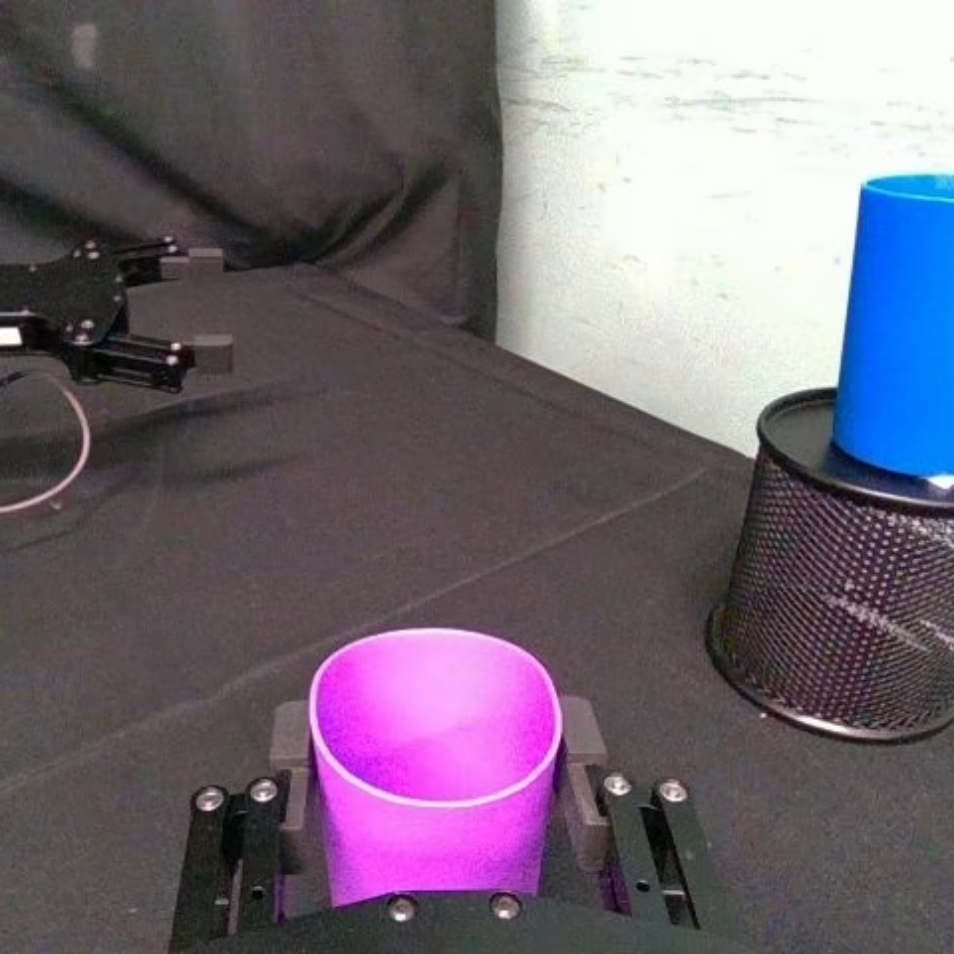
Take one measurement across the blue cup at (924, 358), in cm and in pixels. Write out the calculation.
Real size ≈ 9.4 cm
Edge pixels: (924, 175), (924, 476)
Apparent size = 476 − 175 = 301 px
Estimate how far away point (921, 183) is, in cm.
24.3
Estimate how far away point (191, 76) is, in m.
0.707
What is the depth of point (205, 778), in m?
0.269
